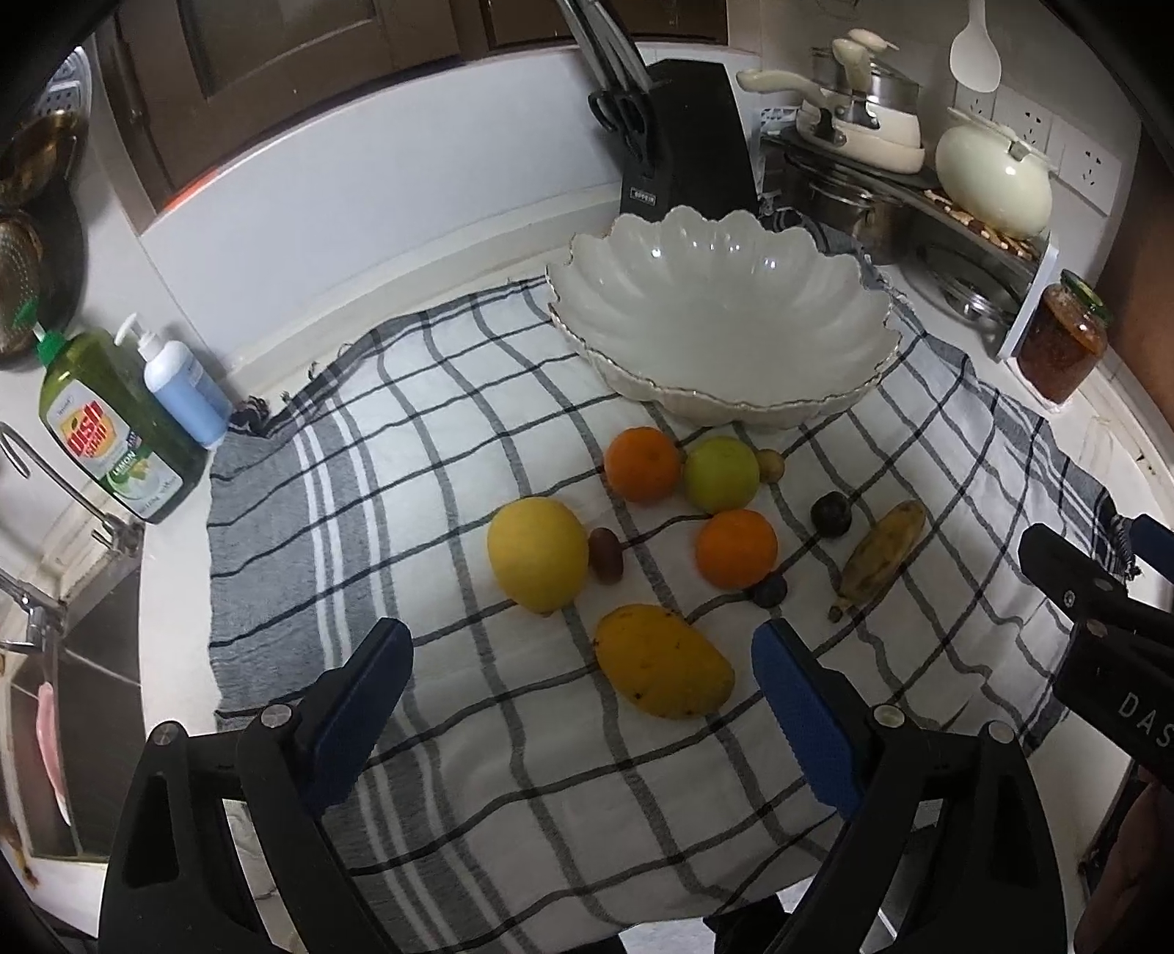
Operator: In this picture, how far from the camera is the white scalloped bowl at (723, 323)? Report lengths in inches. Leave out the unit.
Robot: 14.7
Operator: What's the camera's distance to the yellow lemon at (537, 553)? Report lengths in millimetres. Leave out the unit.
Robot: 229
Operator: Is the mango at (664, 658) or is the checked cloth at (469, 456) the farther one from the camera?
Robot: checked cloth
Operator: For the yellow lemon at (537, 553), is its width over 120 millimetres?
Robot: no
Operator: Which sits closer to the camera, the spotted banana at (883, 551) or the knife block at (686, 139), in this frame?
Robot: spotted banana
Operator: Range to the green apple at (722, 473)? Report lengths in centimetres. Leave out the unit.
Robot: 25.3
